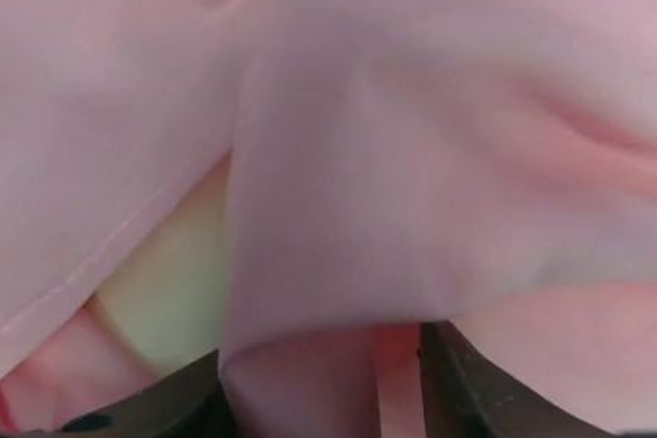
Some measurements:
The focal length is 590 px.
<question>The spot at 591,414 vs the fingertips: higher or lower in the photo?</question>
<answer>The spot at 591,414 is lower in the photo.</answer>
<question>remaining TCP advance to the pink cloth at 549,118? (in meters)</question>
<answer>I'd say 0.07 m.</answer>
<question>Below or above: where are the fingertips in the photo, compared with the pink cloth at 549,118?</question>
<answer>In the photo, the fingertips are below the pink cloth at 549,118.</answer>
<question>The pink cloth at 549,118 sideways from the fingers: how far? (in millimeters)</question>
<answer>Around 60 mm right.</answer>
